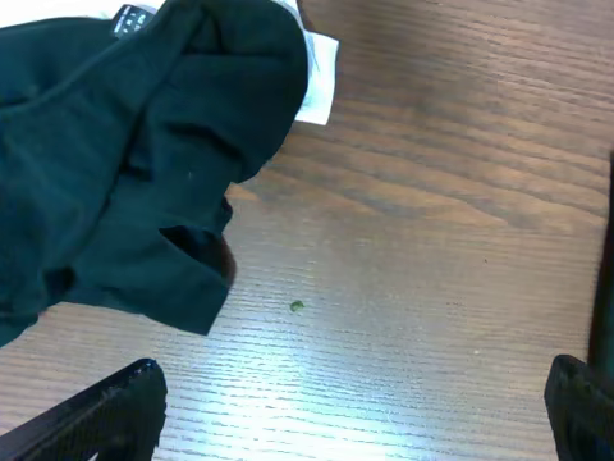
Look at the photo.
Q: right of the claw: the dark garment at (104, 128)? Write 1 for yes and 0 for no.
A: 0
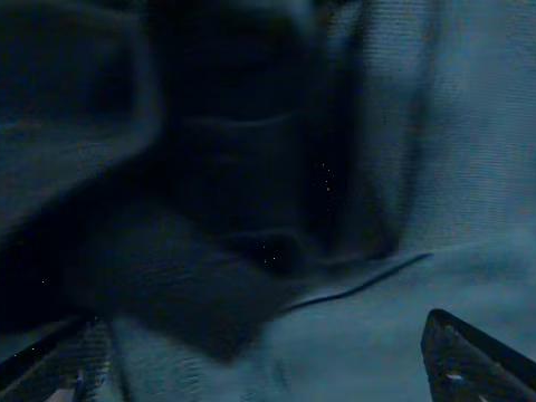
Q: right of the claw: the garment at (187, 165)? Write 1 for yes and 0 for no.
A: 0
